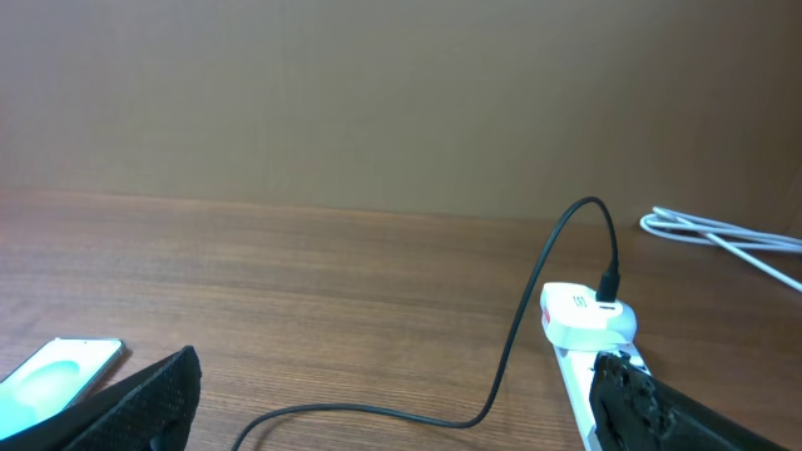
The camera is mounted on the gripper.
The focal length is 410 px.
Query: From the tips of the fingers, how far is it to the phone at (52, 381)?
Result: 0.355 meters
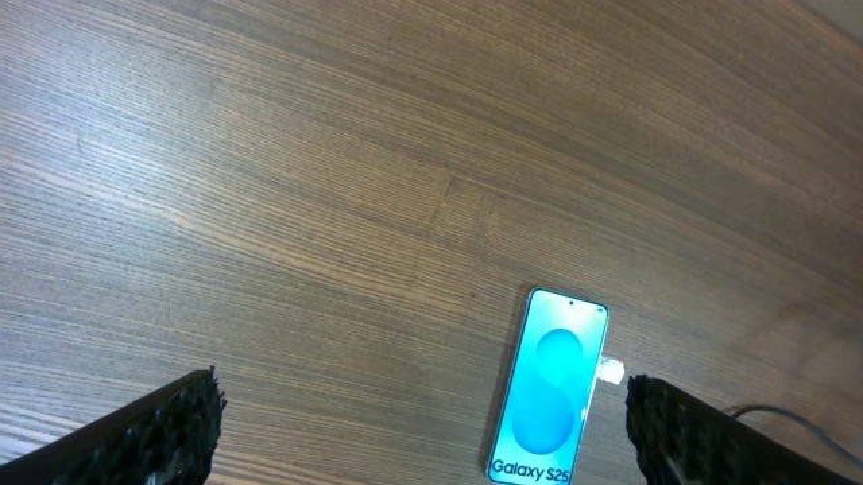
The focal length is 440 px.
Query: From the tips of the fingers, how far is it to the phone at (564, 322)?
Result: 0.258 meters
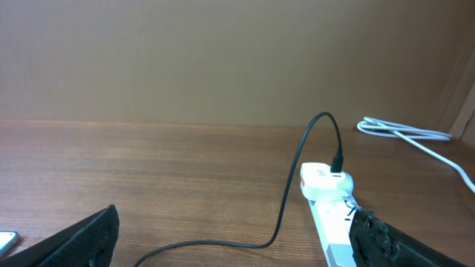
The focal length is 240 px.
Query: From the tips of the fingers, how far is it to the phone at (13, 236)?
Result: 0.354 meters
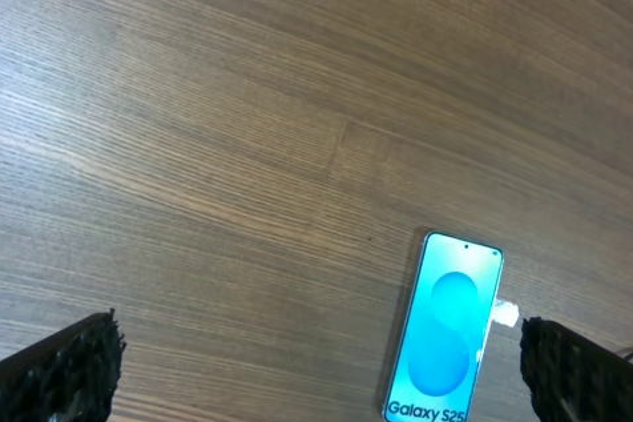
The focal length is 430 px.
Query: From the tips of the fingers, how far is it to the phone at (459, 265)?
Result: 0.258 meters
